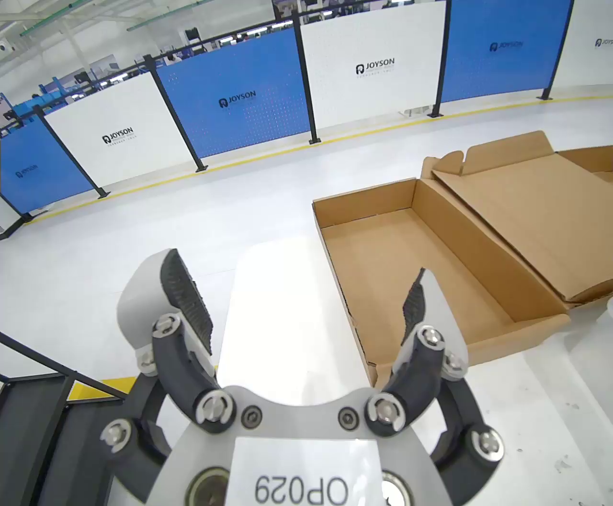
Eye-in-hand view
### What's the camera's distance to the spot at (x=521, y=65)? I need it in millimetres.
2265mm.

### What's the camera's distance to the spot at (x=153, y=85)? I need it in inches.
87.8in.

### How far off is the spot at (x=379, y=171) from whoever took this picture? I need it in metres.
1.968m.

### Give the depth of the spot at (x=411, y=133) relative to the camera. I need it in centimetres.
239.8cm.

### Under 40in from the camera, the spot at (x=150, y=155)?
No.

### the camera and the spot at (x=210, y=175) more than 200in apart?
No.

